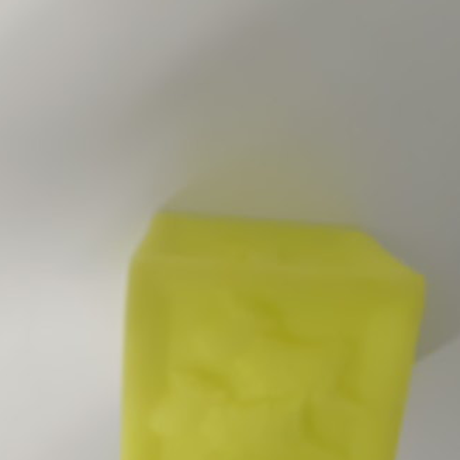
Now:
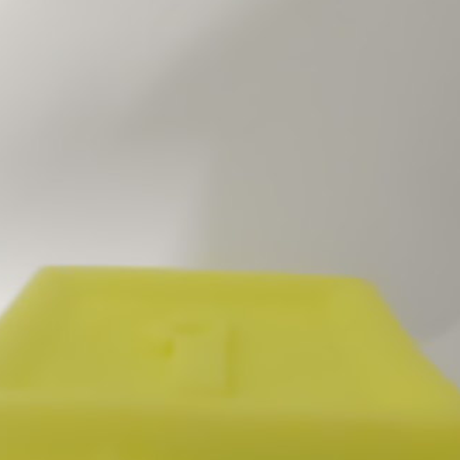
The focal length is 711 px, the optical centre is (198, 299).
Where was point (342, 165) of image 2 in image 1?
[383, 177]
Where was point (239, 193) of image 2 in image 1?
[291, 197]
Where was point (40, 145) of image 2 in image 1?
[119, 146]
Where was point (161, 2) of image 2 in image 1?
[235, 27]
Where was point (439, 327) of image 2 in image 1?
[459, 324]
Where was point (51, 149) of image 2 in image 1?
[129, 151]
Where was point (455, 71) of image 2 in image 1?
out of view
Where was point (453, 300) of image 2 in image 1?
out of view
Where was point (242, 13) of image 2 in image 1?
[306, 41]
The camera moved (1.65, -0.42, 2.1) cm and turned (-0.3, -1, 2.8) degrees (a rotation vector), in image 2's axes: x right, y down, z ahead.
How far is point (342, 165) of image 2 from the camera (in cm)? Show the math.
Same point in image 1: (383, 177)
Lens distortion: small
Without the rotation = (383, 177) rotated by (0.3, 1, -2.8) degrees = (390, 163)
Disparity in x = 390 - 342 = 48 px
Pixels from centre = 390 - 198 = 192 px
Depth = (focal length * move right - pixels from centre * move ahead) / disparity = (711 * 1.65 - 192 * 2.1) / 48 = (1173.15 - 403.2) / 48 = 769.95 / 48 = 16.0 cm
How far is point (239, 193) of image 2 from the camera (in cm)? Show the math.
Same point in image 1: (291, 197)
Lens distortion: small
Without the rotation = (291, 197) rotated by (0.3, 1, -2.8) degrees = (299, 188)
Disparity in x = 299 - 239 = 60 px
Pixels from centre = 299 - 198 = 101 px
Depth = (focal length * move right - pixels from centre * move ahead) / disparity = (711 * 1.65 - 101 * 2.1) / 60 = (1173.15 - 212.1) / 60 = 961.05 / 60 = 16.0 cm
